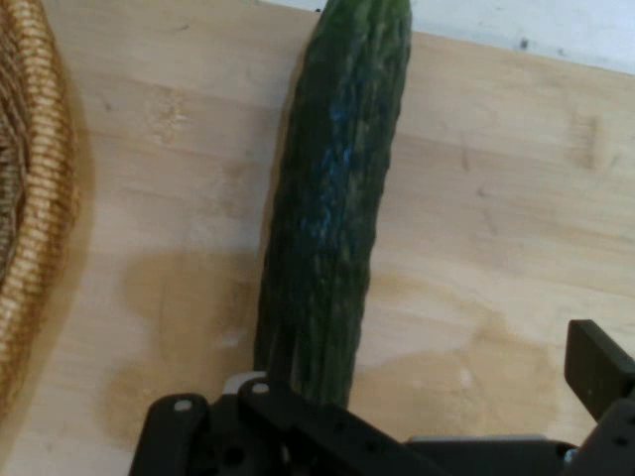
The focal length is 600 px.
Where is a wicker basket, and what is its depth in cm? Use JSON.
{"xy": [36, 138], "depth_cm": 16.9}
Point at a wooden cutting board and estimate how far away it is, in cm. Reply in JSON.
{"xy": [506, 242], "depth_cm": 24.7}
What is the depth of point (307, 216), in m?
0.201
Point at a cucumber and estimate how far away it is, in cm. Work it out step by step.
Position in the image: (349, 89)
Edges: (278, 187), (379, 204)
Apparent size = √((379 − 278)² + (204 − 187)²) = 102 px
True size ≈ 3.6 cm
Distance = focal length × true size ÷ apparent size = 600 × 3.6 ÷ 102 = 21.2 cm
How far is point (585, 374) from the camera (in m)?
0.159
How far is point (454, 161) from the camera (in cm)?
25.1
